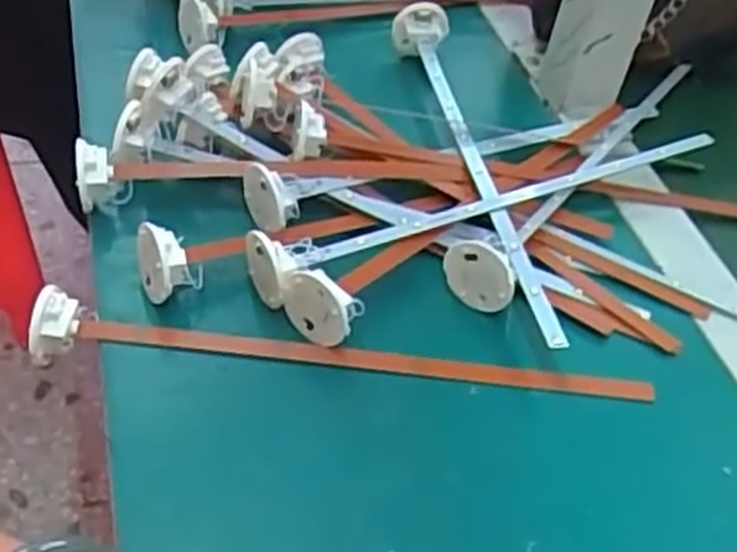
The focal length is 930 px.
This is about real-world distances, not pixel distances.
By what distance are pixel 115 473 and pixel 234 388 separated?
0.222 ft

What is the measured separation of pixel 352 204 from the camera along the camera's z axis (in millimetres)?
515

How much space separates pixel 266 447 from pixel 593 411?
15.3 centimetres

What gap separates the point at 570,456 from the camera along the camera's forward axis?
0.417 meters

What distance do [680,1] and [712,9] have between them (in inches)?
0.96

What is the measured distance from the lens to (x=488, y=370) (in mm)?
450

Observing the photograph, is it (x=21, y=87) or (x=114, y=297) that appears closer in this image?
(x=114, y=297)

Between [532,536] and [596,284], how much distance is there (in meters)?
0.164

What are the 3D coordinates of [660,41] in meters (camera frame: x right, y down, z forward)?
(0.193, -0.156, 0.627)

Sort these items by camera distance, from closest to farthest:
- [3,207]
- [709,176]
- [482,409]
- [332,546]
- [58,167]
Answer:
[332,546] → [482,409] → [709,176] → [3,207] → [58,167]

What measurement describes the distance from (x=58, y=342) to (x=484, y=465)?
0.668 feet

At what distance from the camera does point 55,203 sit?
1.502 m

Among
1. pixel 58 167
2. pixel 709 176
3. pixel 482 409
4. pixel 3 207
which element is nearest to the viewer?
pixel 482 409

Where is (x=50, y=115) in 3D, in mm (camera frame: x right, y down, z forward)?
(-456, -230, 1319)

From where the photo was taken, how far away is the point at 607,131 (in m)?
0.592

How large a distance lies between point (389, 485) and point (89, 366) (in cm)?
98.9

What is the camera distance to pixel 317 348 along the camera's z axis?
0.446 m

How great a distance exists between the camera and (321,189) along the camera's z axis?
0.511 meters

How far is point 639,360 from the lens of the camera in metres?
0.466

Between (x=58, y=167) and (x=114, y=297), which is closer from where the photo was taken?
(x=114, y=297)

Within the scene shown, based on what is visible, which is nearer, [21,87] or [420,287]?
[420,287]

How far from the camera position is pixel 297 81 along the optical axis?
1.831ft

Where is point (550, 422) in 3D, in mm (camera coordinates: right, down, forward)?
(84, 67, 432)
